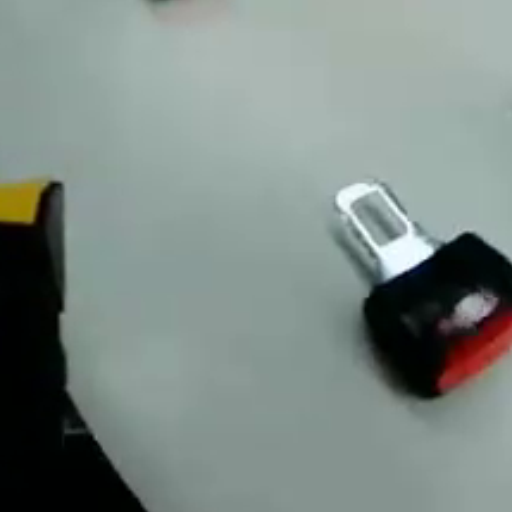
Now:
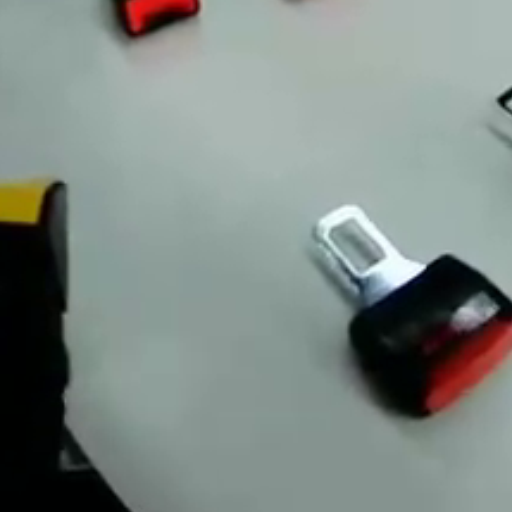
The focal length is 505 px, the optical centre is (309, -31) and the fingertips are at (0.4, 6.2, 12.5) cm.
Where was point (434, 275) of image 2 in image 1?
[453, 253]
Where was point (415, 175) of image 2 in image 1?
[440, 152]
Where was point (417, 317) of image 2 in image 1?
[434, 296]
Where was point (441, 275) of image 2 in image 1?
[461, 253]
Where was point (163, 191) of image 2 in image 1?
[185, 157]
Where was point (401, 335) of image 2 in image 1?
[418, 314]
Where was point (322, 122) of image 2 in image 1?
[350, 93]
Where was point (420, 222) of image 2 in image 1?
[444, 199]
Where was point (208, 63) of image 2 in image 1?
[238, 27]
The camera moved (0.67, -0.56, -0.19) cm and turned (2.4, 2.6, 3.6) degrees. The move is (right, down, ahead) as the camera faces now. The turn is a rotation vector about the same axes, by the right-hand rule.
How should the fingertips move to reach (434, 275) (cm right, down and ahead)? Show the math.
In image 1: (453, 253)
Lens distortion: too large to triangulate
Depth by eye ≈ 14.5 cm
Right of the camera ≈ 4.3 cm
Down from the camera ≈ 10.4 cm
Offset = (right, down, depth) − fingertips = (4.3, 10.4, 14.5) − (0.4, 6.2, 12.5) = (3.9, 4.2, 2.0) cm
Between the fingers? no
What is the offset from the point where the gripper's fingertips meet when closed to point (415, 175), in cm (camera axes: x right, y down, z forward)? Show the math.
In image 1: (440, 152)
Lens distortion: too large to triangulate
Depth by eye ≈ 20.8 cm
Right of the camera ≈ 4.7 cm
Down from the camera ≈ 9.2 cm
Offset = (right, down, depth) − fingertips = (4.7, 9.2, 20.8) − (0.4, 6.2, 12.5) = (4.3, 3.0, 8.3) cm
Between the fingers? no
